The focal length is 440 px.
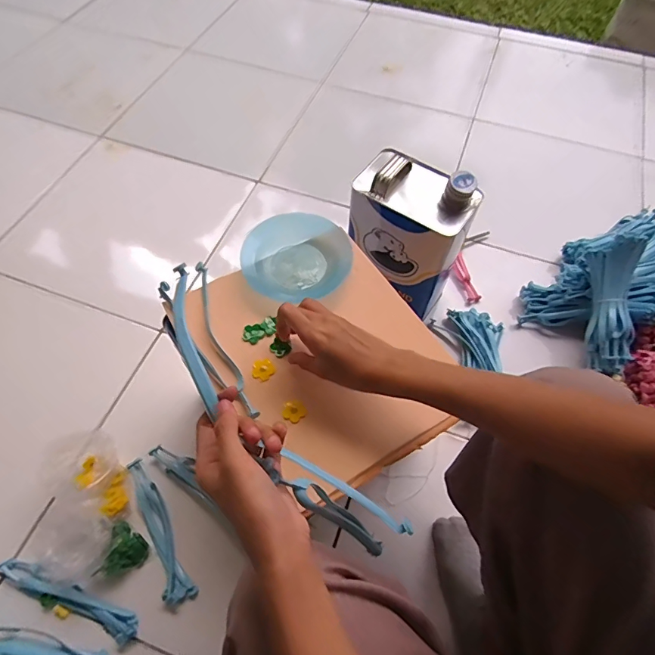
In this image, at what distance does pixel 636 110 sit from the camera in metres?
1.185

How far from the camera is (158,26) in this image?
118.9 cm

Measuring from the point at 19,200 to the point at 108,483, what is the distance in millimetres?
644

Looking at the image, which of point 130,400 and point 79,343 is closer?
point 130,400

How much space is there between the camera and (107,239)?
2.939 feet

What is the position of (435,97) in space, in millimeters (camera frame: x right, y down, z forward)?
(368, -786, 1495)

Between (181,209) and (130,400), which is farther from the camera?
(181,209)

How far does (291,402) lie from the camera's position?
1.463 ft

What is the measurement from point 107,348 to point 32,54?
3.193ft

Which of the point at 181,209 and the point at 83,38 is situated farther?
the point at 83,38

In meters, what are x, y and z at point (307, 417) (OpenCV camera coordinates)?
(-0.020, 0.090, 0.441)

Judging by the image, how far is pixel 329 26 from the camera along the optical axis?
130.4 centimetres

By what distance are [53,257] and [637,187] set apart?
1197 mm

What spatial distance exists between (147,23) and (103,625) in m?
1.376

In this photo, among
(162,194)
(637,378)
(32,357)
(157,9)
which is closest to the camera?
(637,378)

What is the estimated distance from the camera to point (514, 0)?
1.714 meters

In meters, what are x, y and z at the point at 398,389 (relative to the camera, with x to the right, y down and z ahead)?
(0.062, 0.054, 0.382)

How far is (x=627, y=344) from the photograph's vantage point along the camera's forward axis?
2.210 ft

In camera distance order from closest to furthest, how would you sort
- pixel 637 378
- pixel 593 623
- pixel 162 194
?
1. pixel 593 623
2. pixel 637 378
3. pixel 162 194

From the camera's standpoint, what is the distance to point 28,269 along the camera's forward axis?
2.695 ft

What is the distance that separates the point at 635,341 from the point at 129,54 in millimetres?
1318

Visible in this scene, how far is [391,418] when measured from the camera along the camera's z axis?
0.435 meters

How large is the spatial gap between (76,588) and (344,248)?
0.548 meters
